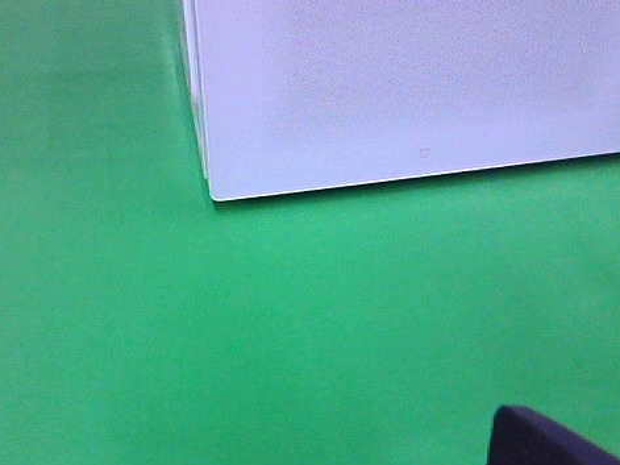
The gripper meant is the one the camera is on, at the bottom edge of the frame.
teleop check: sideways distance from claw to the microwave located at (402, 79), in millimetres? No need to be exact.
right by 126 mm
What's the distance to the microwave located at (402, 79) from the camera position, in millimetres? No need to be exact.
~453 mm
